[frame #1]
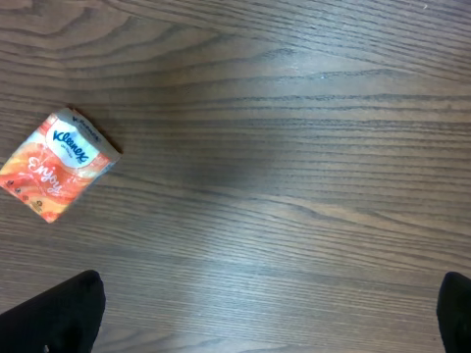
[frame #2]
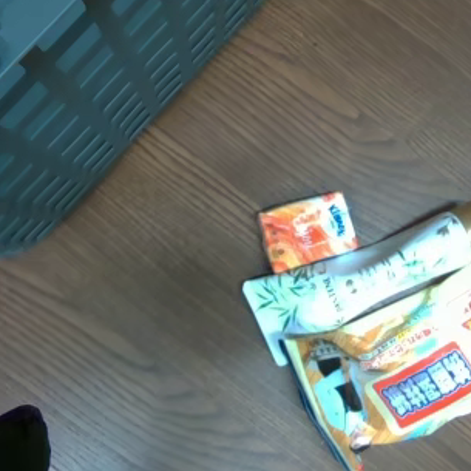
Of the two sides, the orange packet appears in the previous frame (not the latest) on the left.
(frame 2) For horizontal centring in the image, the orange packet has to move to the left.
